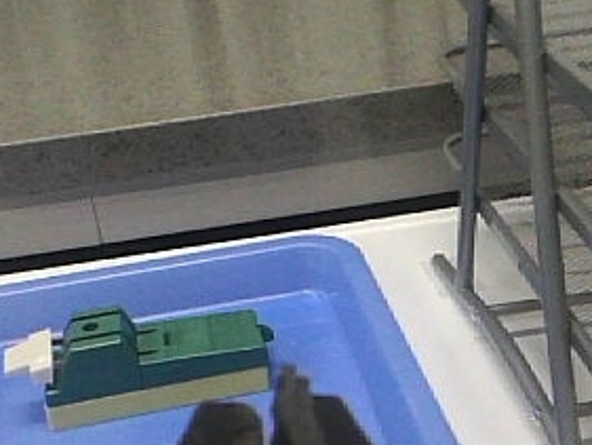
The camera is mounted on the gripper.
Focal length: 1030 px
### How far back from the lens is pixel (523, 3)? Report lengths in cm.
Roughly 42.8 cm from the viewpoint.

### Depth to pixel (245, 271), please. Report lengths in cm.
The depth is 64.9 cm.

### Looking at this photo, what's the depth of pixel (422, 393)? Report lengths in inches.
It's 19.6 in away.

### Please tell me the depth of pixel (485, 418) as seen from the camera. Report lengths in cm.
It's 52.9 cm away.

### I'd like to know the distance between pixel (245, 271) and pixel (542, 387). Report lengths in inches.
Around 8.4 in, point to point.

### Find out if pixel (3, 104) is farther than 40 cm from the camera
Yes

